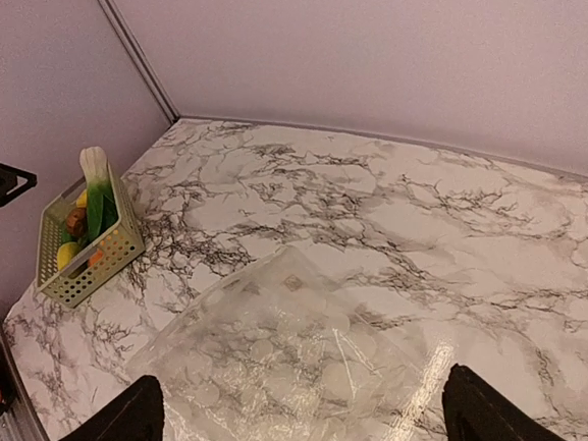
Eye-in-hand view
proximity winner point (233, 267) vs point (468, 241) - point (468, 241)
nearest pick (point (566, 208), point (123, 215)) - point (566, 208)
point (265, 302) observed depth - 430 mm
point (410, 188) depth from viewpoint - 472 mm
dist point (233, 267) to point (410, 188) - 271 mm
